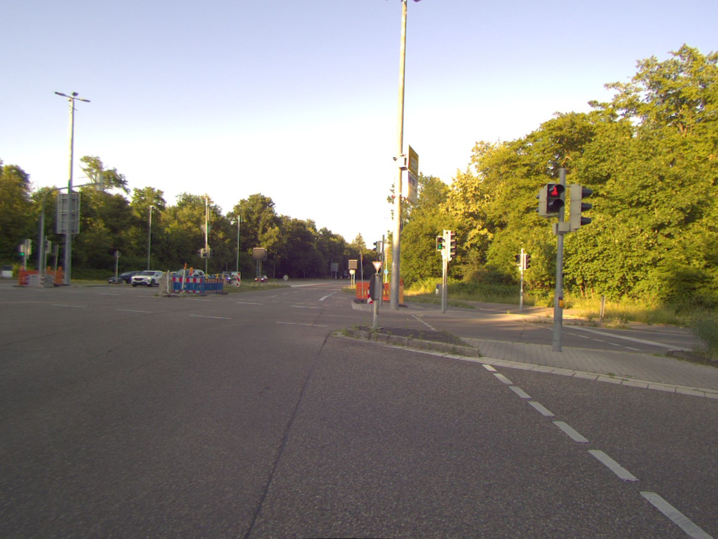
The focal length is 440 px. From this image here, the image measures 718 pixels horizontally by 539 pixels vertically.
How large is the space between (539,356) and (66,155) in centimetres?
3841

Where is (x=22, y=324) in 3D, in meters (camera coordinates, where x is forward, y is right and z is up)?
(9.37, -7.28, -1.14)

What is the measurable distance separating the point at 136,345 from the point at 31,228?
52290 mm

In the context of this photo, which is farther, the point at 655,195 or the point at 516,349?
the point at 655,195

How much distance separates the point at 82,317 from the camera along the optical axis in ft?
35.8

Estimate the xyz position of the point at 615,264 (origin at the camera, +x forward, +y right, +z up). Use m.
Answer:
(27.44, 15.65, 0.31)

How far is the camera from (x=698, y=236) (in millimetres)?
25901

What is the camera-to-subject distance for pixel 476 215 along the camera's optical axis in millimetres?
52595

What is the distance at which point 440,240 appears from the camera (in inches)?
760

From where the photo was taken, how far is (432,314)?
16.4m

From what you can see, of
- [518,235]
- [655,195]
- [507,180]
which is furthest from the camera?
[507,180]

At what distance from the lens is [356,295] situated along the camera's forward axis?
80.2ft

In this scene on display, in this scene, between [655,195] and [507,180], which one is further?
[507,180]

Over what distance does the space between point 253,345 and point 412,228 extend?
41.7 metres

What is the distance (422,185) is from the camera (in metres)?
63.6

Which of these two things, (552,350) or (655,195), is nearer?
(552,350)

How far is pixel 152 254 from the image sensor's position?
63748 mm

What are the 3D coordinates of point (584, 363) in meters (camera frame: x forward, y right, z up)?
(7.29, 3.67, -1.47)

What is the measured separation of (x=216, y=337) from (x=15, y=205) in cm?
6055

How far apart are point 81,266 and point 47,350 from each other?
2101 inches

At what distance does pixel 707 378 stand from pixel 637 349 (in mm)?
2833

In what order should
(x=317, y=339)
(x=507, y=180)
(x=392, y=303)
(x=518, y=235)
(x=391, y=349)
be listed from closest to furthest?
(x=391, y=349) < (x=317, y=339) < (x=392, y=303) < (x=518, y=235) < (x=507, y=180)

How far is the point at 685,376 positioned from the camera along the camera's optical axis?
260 inches
